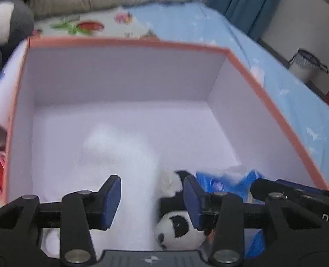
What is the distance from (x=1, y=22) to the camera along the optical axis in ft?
1.07

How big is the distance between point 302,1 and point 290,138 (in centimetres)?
209.2

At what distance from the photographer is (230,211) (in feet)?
0.28

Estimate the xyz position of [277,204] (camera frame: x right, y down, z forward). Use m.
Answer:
(0.045, 0.028, 0.090)

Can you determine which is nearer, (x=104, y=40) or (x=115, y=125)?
(x=104, y=40)

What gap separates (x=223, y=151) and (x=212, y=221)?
304mm

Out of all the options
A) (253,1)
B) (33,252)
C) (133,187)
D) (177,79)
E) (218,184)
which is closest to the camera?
(33,252)

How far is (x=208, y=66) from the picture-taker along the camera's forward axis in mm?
398

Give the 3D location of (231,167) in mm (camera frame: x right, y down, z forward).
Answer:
(104, 52, 378)

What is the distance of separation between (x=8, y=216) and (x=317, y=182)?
0.957 feet

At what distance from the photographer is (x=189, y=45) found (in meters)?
0.36

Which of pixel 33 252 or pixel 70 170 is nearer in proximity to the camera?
pixel 33 252

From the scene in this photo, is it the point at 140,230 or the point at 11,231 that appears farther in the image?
the point at 140,230

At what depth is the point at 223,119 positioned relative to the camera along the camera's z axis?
1.373ft

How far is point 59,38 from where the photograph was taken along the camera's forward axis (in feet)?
0.94

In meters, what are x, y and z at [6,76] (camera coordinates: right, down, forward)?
(-0.228, -0.080, 0.307)

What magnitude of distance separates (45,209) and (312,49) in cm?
231.6

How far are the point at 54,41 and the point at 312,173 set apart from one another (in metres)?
0.35

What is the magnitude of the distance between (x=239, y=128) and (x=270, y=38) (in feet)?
6.98

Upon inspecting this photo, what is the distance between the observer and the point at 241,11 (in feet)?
6.57

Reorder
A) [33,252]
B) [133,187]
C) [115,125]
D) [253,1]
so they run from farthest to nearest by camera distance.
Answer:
[253,1] > [115,125] > [133,187] > [33,252]

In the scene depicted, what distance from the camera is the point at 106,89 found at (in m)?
0.37

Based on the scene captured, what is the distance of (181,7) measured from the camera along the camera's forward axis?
780 mm
